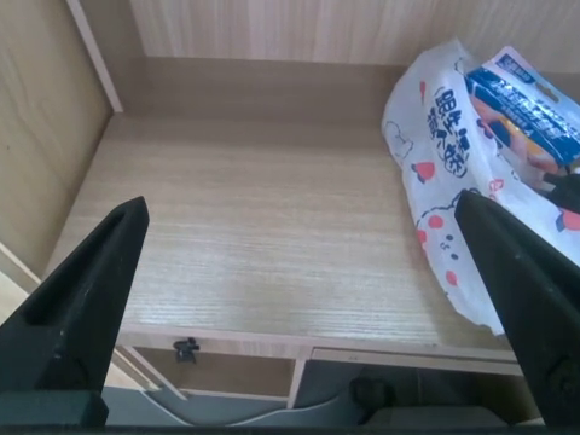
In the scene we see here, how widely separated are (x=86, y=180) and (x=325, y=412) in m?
0.736

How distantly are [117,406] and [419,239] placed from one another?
816 mm

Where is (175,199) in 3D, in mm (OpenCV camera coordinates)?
(-130, -20, 443)

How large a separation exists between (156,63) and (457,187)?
0.455 meters

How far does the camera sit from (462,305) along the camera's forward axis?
35.9 cm

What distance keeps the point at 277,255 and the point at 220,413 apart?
0.640 metres

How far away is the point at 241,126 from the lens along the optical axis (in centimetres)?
51.8

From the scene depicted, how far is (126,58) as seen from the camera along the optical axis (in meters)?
0.520

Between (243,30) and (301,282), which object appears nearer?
(301,282)

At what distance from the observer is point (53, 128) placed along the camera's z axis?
0.410m

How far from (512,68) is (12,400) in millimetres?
465

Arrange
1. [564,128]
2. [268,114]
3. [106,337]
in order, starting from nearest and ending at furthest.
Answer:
[106,337], [564,128], [268,114]

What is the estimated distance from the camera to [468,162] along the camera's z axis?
36.7cm

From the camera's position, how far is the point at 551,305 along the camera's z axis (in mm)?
88

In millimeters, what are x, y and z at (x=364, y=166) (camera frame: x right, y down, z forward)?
(90, -62, 490)

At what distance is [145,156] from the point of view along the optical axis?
478mm

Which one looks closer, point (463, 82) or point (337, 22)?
point (463, 82)

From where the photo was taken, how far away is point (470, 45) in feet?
1.878

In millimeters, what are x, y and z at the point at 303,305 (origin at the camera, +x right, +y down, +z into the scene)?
(13, 84, 381)

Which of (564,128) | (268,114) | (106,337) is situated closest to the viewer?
(106,337)

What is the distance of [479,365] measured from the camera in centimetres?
46.7

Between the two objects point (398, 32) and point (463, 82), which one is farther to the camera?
point (398, 32)

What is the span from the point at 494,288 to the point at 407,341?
0.279m
